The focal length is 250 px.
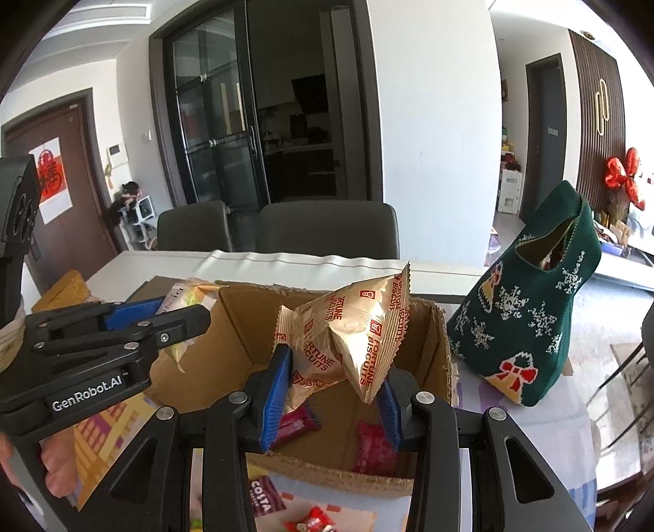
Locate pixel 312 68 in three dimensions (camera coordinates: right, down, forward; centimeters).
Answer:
(-24.0, -272.6, 236.2)

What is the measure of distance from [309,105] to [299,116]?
0.693ft

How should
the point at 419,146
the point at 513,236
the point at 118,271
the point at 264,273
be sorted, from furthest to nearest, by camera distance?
the point at 513,236 → the point at 419,146 → the point at 118,271 → the point at 264,273

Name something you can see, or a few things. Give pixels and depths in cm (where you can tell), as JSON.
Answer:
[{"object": "open cardboard box", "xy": [245, 327], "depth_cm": 29.0}, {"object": "Costa packet", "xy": [263, 499]}]

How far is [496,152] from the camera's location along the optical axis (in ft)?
2.917

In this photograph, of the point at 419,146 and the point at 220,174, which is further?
the point at 220,174

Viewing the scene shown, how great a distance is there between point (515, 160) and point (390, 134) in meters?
2.720

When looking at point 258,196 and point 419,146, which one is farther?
point 258,196

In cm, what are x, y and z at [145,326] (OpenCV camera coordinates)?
(-8.9, 2.1, 9.6)

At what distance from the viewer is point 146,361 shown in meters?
0.078

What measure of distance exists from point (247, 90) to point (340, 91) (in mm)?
541

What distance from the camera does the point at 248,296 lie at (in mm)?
253

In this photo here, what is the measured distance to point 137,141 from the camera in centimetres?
133.7

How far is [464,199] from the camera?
108.1 cm

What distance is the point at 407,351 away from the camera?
0.791 feet

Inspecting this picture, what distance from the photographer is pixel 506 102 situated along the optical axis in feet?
7.287

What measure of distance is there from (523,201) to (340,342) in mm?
3601

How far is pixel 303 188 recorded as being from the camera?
10.689 ft
